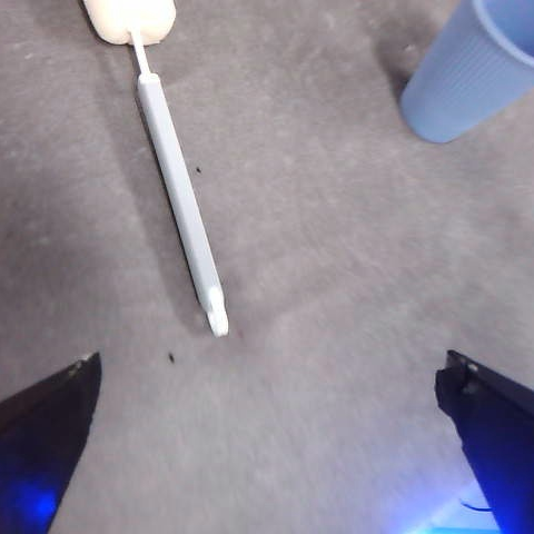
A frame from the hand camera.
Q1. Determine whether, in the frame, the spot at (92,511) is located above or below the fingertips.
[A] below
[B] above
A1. [A]

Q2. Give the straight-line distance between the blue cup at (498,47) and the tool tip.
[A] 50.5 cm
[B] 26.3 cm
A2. [B]

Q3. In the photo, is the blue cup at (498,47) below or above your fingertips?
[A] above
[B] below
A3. [A]

